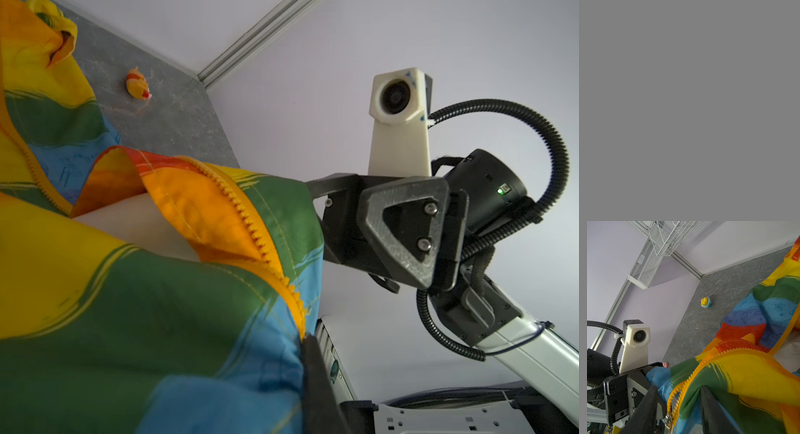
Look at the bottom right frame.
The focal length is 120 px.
The direct distance between the metal slider at pixel 668,420 and the small yellow toy duck at pixel 705,302 works out to 18.6 in.
Comparing the metal slider at pixel 668,420 with the small yellow toy duck at pixel 705,302, the nearer to the camera is the metal slider.
The distance between the lens and pixel 661,349 is 30.4 in.
